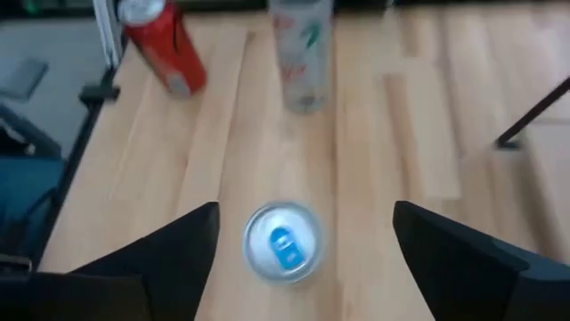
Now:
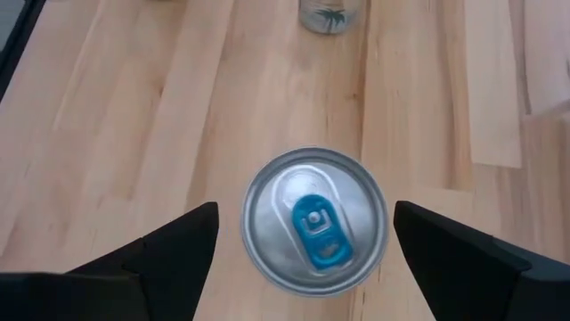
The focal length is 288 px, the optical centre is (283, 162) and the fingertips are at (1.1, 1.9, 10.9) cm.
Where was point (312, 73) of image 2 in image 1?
[296, 142]
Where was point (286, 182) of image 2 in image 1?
[267, 221]
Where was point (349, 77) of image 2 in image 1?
[324, 142]
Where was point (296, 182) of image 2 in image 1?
[273, 220]
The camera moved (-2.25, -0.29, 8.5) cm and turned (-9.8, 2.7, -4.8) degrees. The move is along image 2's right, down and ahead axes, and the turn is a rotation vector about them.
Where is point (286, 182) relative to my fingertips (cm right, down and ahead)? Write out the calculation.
In image 1: (267, 221)
Lens distortion: small
With the camera's turn undone = (267, 221) rotated by (9.8, -2.7, 4.8) degrees = (251, 169)
Disparity in x = 251 - 286 = -35 px
Pixels from centre = 251 - 283 = -32 px
Depth = (focal length * move right - pixels from centre * move ahead) / disparity = (288 * (-2.25) - (-32) * 8.5) / (-35) = (-648 - (-272)) / (-35) = -376 / (-35) = 10.7 cm
Right of the camera = (x - centre x) * depth / focal length = (286 - 283) * 10.7 / 288 = 0.1 cm
Down from the camera = (y - centre y) * depth / focal length = (182 - 162) * 10.7 / 288 = 0.7 cm
Offset = (right, down, depth) - fingertips = (0.1, 0.7, 10.7) - (1.1, 1.9, 10.9) = (-1.0, -1.2, -0.2) cm
Would closing now pinch that exact spot? maybe
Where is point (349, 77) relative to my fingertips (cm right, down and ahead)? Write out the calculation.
In image 1: (324, 142)
Lens distortion: small
With the camera's turn undone = (324, 142) rotated by (9.8, -2.7, 4.8) degrees = (315, 95)
Disparity in x = 315 - 349 = -34 px
Pixels from centre = 315 - 283 = 32 px
Depth = (focal length * move right - pixels from centre * move ahead) / disparity = (288 * (-2.25) - 32 * 8.5) / (-34) = (-648 - 272) / (-34) = -920 / (-34) = 27.1 cm
Right of the camera = (x - centre x) * depth / focal length = (349 - 283) * 27.1 / 288 = 6.2 cm
Down from the camera = (y - centre y) * depth / focal length = (77 - 162) * 27.1 / 288 = -8.0 cm
Offset = (right, down, depth) - fingertips = (6.2, -8.0, 27.1) - (1.1, 1.9, 10.9) = (5.1, -9.9, 16.2) cm
Would closing now pinch that exact spot? no
